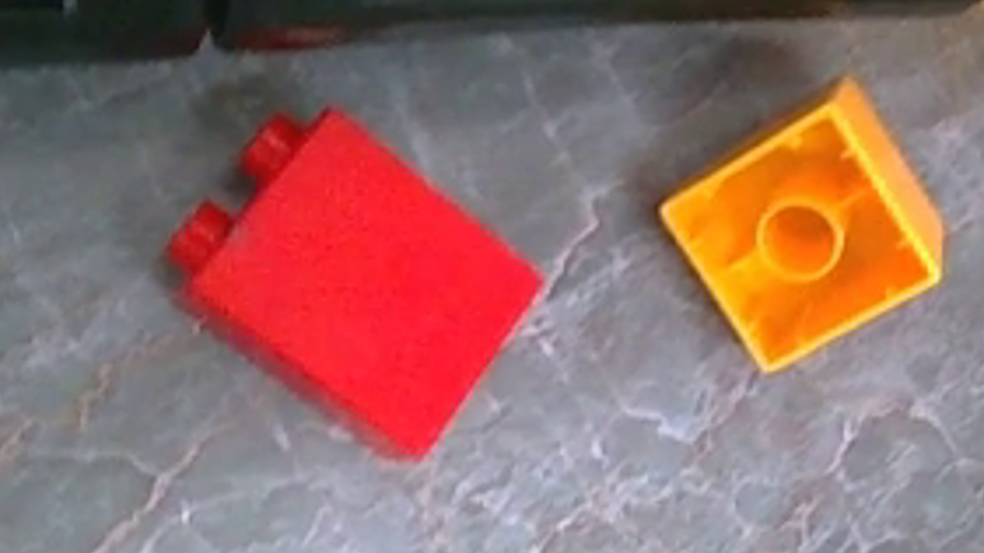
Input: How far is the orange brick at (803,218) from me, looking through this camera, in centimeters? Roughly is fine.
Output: 21 centimeters
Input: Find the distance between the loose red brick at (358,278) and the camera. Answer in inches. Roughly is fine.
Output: 7 inches
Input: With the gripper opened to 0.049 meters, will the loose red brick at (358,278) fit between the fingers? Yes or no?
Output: yes
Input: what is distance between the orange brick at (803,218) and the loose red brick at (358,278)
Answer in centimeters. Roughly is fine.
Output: 7 centimeters
